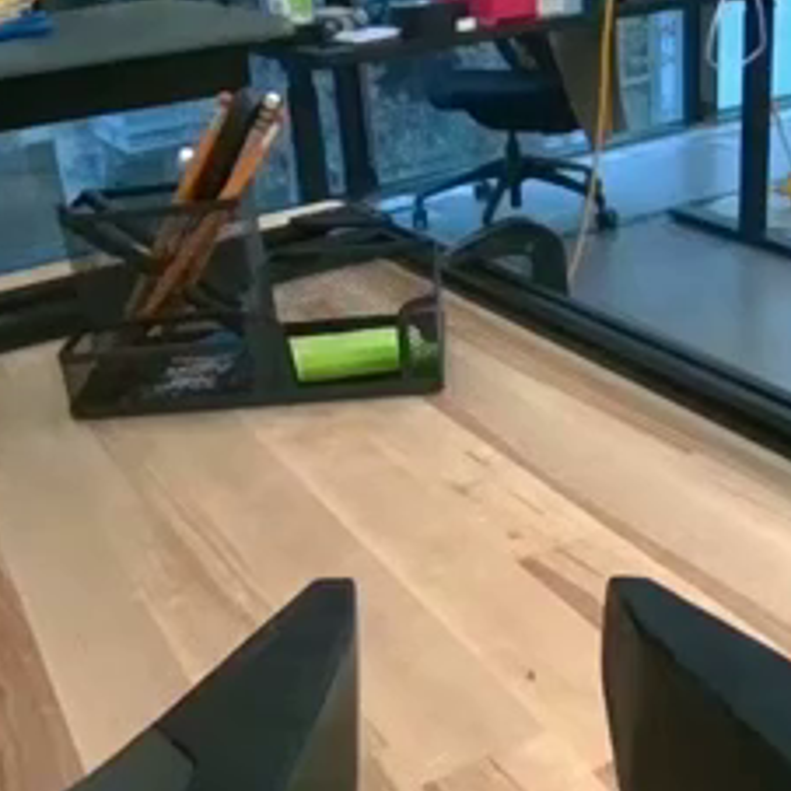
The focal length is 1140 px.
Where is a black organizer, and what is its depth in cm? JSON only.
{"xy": [194, 358], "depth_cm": 61.6}
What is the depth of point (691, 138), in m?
4.295
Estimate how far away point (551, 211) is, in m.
3.623
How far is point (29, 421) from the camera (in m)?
0.611
